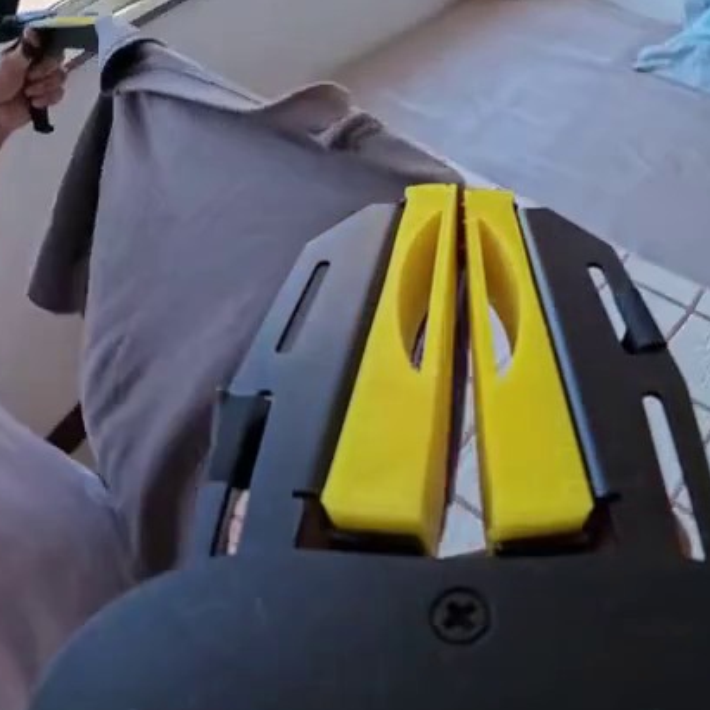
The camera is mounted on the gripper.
In this picture, how far from the camera is the point at [251, 47]?
(A) 651.9 cm
(B) 296.7 cm
(C) 1432.3 cm
(D) 135.1 cm
D
Checking: how far is the point at [539, 113] from my camera right now?
(A) 178.1 cm
(B) 119.1 cm
B
What's the distance from my viewpoint to the point at [539, 88]?
(A) 124.3 cm
(B) 196.8 cm
A
Need depth of the point at [342, 462] from the camera.
(A) 14.7 cm
(B) 7.2 cm
B
I need the depth offset of the point at [460, 95] relative to the point at [285, 448], please.
(A) 123.4 cm
(B) 230.0 cm
A
What's the spatial distance between the point at [342, 462] and the point at [460, 95]?
(A) 150.5 cm
(B) 311.4 cm
A
Work out how far the point at [539, 113] is from the point at [285, 448].
(A) 142.0 cm
(B) 86.9 cm
A
Estimate how far from the lens the point at [529, 446] is.
(A) 14.6 cm
(B) 6.8 cm
B
